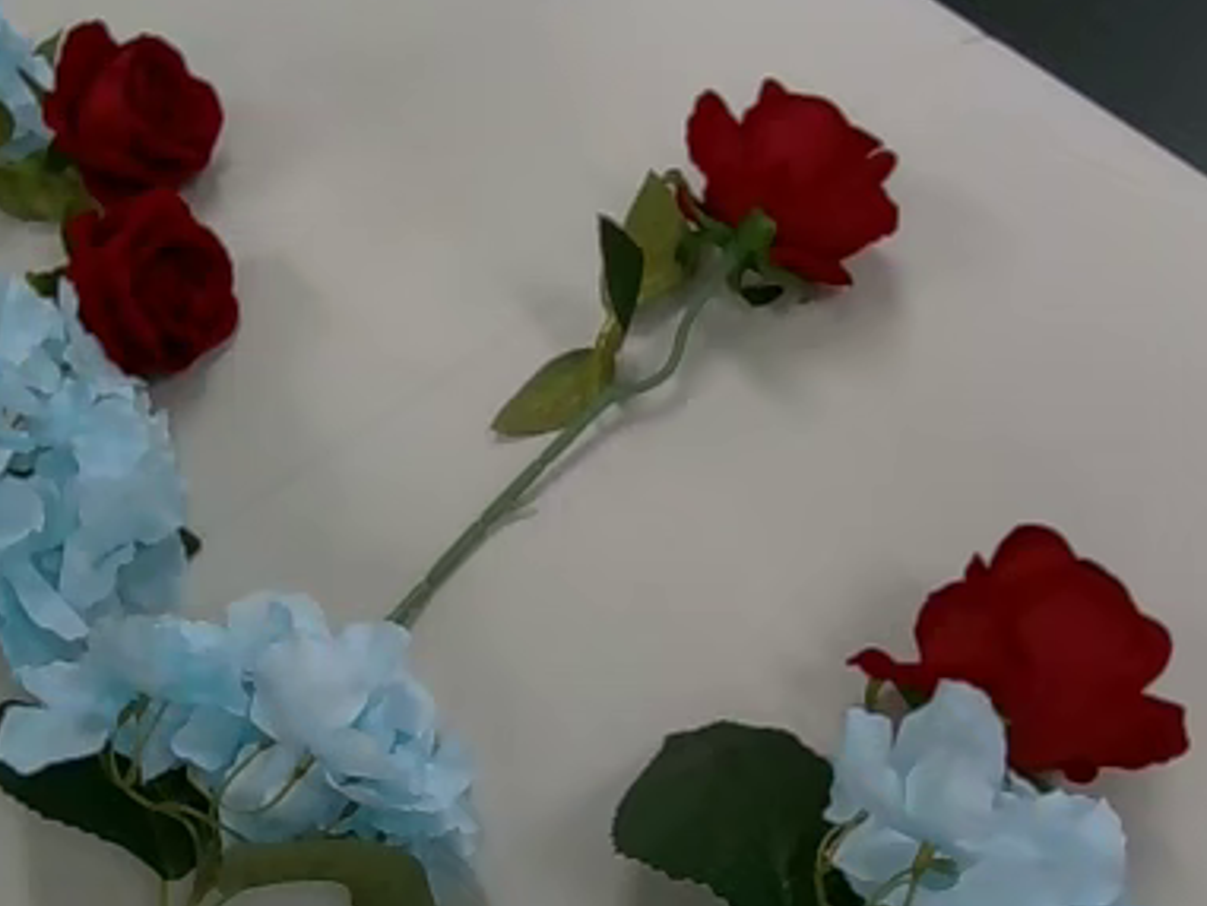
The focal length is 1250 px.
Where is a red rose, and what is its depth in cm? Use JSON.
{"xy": [1050, 650], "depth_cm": 35.6}
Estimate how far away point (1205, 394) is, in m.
0.462
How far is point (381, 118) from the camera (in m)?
0.640
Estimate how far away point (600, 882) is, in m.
0.420
